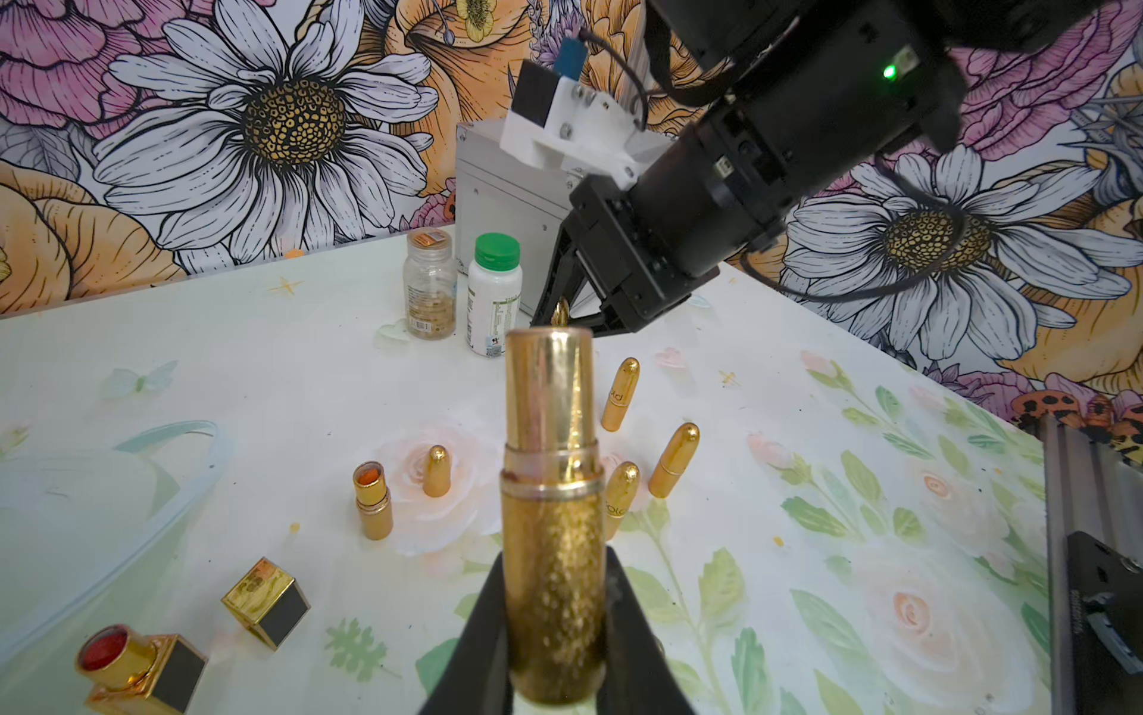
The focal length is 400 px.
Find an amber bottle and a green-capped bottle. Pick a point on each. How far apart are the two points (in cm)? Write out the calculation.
Amber bottle: at (430, 291), depth ≈ 38.1 cm
Green-capped bottle: at (493, 297), depth ≈ 36.5 cm
Offset in the image plane ≈ 6.2 cm
Depth offset = 38.1 − 36.5 = 1.6 cm
Distance = √(offset in the image plane² + depth offset²) = √(6.2² + 1.6²) = 6.4 cm
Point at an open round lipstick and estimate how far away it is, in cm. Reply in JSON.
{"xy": [372, 501], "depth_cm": 24.2}
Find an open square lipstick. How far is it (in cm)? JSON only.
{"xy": [141, 665], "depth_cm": 17.1}
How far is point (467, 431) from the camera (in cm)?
34.1
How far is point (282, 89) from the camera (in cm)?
41.7
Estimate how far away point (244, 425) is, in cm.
31.1
